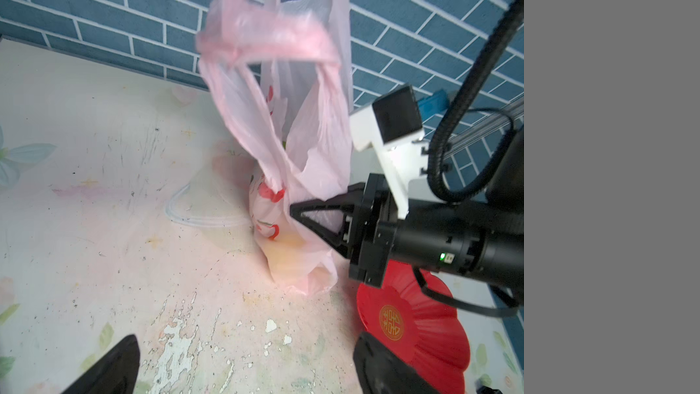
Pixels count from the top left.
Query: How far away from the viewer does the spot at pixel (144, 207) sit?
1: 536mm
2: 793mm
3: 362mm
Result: 3
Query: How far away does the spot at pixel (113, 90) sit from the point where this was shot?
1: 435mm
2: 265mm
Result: 1
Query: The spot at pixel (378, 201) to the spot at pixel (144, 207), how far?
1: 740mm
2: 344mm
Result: 2
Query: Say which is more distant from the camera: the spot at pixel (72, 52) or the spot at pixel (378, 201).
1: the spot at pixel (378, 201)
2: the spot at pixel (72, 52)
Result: 2
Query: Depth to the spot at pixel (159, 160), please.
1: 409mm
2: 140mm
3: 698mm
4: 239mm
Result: 1
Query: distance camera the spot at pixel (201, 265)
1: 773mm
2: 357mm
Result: 2
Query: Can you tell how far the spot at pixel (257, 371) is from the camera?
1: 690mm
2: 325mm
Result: 2
